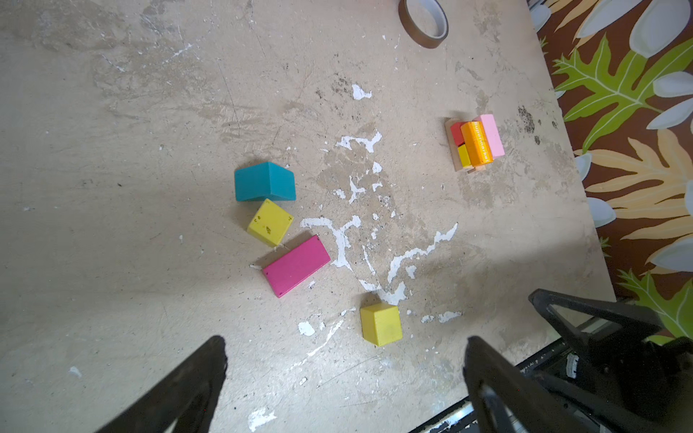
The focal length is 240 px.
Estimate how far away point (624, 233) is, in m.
0.539
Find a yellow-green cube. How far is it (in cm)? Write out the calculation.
Location: (270, 222)
Opposite edges: (260, 239), (280, 208)
Size in pixels = sqrt((280 - 260)^2 + (239 - 208)^2) = 37 px
Actual size ≈ 3.1 cm
Depth = focal length * actual size / size in pixels = 240 * 3.1 / 37 = 20.1 cm
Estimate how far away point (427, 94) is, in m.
0.378
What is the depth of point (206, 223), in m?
0.219
